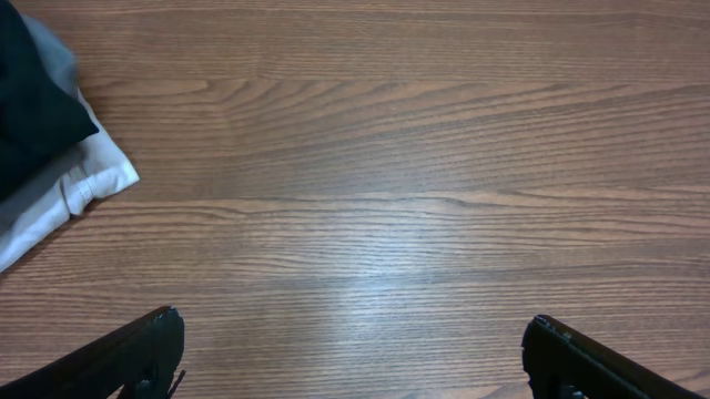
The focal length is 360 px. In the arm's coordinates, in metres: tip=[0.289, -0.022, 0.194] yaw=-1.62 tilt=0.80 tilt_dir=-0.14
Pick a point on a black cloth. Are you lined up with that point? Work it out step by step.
Black cloth: pixel (46, 121)
Spot straight below the gripper: (330, 326)
Offset right in the image ≈ -0.180 m
Offset up in the image ≈ 0.115 m
Image right, in the arm's axes = (cos(yaw), sin(yaw)) = (cos(-1.62), sin(-1.62)) = (-0.049, -0.999)
Image up, in the arm's axes = (-sin(yaw), cos(yaw)) = (0.999, -0.049)
Move = offset right * image right + offset up * image up = -0.180 * (-0.049, -0.999) + 0.115 * (0.999, -0.049) = (0.124, 0.174) m
New position = tip + move = (0.289, -0.022) + (0.124, 0.174) = (0.413, 0.152) m
Distance to move = sqrt(0.124^2 + 0.174^2) = 0.214 m
Lined up (within 0.02 m)? 0.214 >= 0.02, so no
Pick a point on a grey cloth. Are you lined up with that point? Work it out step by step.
Grey cloth: pixel (56, 54)
Spot straight below the gripper: (330, 326)
Offset right in the image ≈ -0.210 m
Offset up in the image ≈ 0.186 m
Image right, in the arm's axes = (cos(yaw), sin(yaw)) = (cos(-1.62), sin(-1.62)) = (-0.049, -0.999)
Image up, in the arm's axes = (-sin(yaw), cos(yaw)) = (0.999, -0.049)
Move = offset right * image right + offset up * image up = -0.210 * (-0.049, -0.999) + 0.186 * (0.999, -0.049) = (0.196, 0.201) m
New position = tip + move = (0.289, -0.022) + (0.196, 0.201) = (0.485, 0.179) m
Distance to move = sqrt(0.196^2 + 0.201^2) = 0.281 m
Lined up (within 0.02 m)? 0.281 >= 0.02, so no
